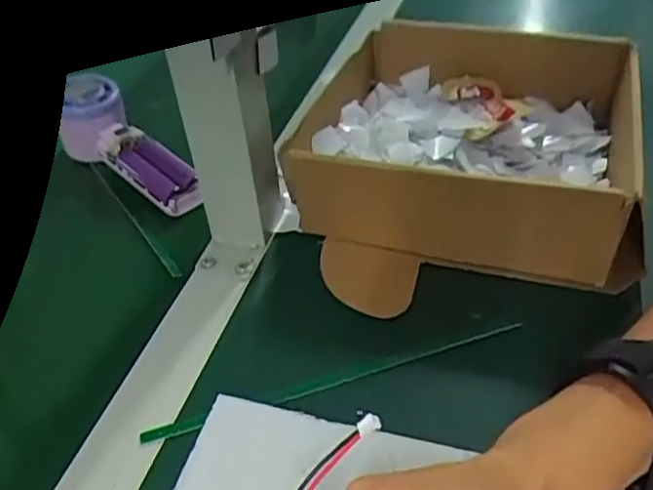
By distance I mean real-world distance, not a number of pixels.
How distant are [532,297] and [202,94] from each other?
233mm

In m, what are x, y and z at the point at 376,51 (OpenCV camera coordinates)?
(0.045, -0.175, 0.559)

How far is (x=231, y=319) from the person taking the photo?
38.5 cm

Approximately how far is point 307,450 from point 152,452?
0.082 meters

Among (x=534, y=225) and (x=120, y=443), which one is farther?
(x=534, y=225)

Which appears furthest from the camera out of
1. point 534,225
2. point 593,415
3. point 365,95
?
point 365,95

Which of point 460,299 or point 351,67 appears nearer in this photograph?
point 460,299

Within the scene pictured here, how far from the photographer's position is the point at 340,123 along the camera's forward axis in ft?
1.556

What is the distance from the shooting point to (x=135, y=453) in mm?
317

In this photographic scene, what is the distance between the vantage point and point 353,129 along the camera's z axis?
0.470m

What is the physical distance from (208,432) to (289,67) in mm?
676

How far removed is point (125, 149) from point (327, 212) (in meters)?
0.194

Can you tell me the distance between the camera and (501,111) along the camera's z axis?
465 millimetres

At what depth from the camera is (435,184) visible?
0.359m

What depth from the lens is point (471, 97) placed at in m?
0.503

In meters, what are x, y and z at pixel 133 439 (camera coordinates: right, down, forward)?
(-0.102, 0.102, 0.325)

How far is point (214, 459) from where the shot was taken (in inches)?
11.72

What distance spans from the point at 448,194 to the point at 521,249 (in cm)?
5.9

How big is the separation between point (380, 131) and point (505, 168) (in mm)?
95

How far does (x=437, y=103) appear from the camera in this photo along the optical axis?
50.9 centimetres

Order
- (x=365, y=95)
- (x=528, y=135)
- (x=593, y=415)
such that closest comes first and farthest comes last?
1. (x=593, y=415)
2. (x=528, y=135)
3. (x=365, y=95)

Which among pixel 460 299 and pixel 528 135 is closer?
pixel 460 299

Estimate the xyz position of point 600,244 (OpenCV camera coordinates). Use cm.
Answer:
(15.7, 0.0, 35.3)
